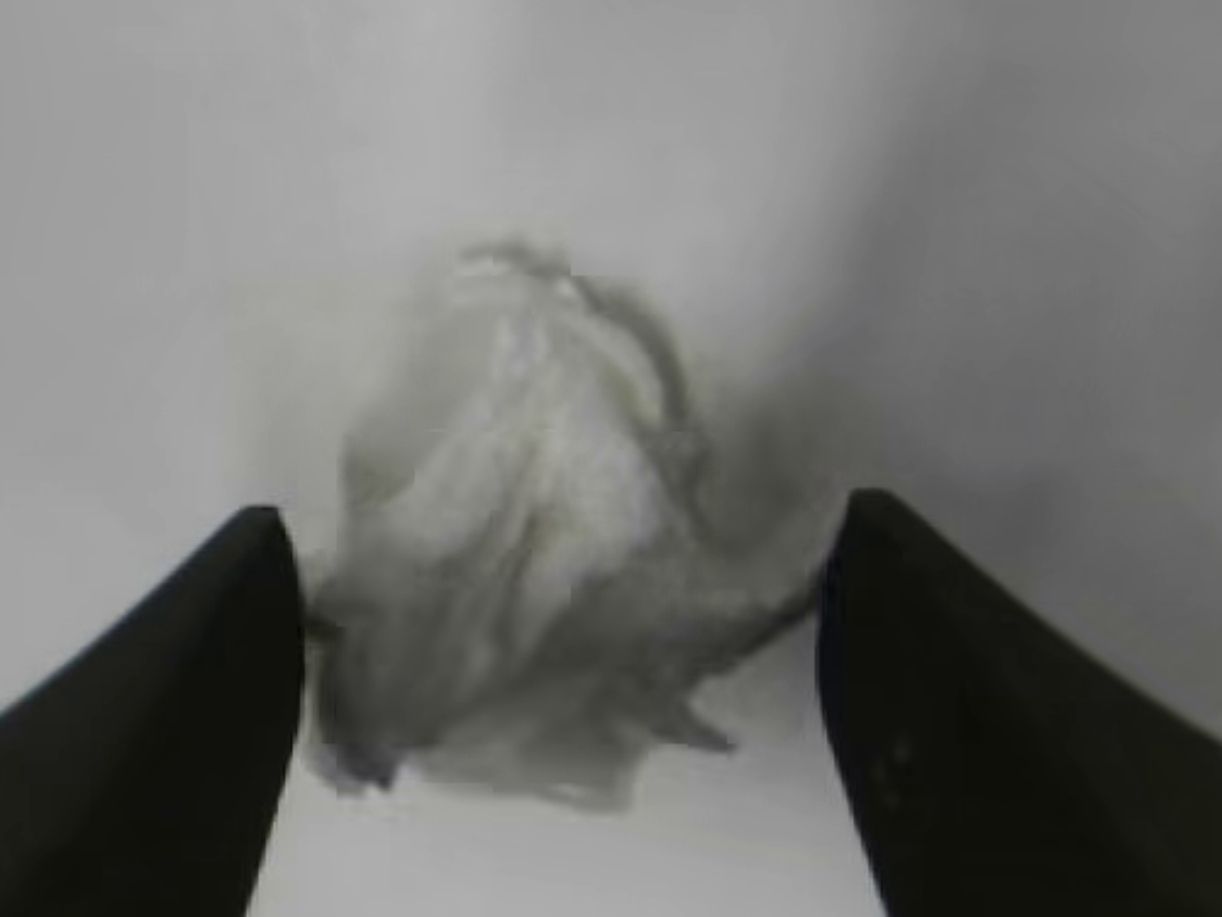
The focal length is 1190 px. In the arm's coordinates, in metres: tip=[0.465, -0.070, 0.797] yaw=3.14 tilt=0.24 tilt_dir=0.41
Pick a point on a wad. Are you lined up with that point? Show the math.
Wad: at (535, 542)
Going straight down, the gripper lands at: (564, 599)
Error right in the picture: about -0.003 m
Error up in the picture: about 0.005 m
Picture right, in the arm's axes = (cos(yaw), sin(yaw)) = (cos(3.14), sin(3.14)) = (-1.000, 0.002)
Picture up, in the arm's axes = (-sin(yaw), cos(yaw)) = (-0.002, -1.000)
Move = error right * picture right + error up * picture up = -0.003 * (-1.000, 0.002) + 0.005 * (-0.002, -1.000) = (0.003, -0.005) m
Goal = tip + move = (0.465, -0.070) + (0.003, -0.005) = (0.468, -0.075) m
Distance to move = sqrt(0.003^2 + (-0.005)^2) = 0.006 m
Lined up (within 0.02 m)? 0.006 < 0.02, so yes
